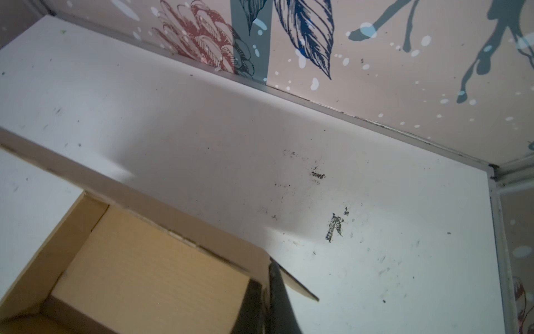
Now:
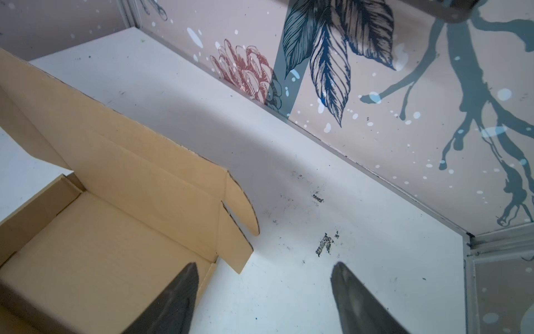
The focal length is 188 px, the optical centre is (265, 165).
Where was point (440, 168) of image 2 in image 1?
[459, 100]
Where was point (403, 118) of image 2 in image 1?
[408, 50]
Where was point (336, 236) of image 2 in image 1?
[346, 213]
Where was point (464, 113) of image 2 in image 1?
[494, 22]
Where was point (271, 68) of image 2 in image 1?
[229, 25]
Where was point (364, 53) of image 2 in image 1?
out of view
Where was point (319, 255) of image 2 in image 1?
[330, 240]
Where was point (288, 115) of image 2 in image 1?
[265, 80]
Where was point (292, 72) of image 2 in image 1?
[256, 23]
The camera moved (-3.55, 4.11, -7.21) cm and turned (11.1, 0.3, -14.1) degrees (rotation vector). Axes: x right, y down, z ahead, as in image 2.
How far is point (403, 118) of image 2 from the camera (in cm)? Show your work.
In image 1: (408, 50)
Lens distortion: small, but non-square pixels can throw off triangulation
Estimated depth ≈ 40.9 cm
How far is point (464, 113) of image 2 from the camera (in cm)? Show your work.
In image 1: (494, 22)
Lens distortion: small, but non-square pixels can throw off triangulation
Estimated depth ≈ 34.7 cm
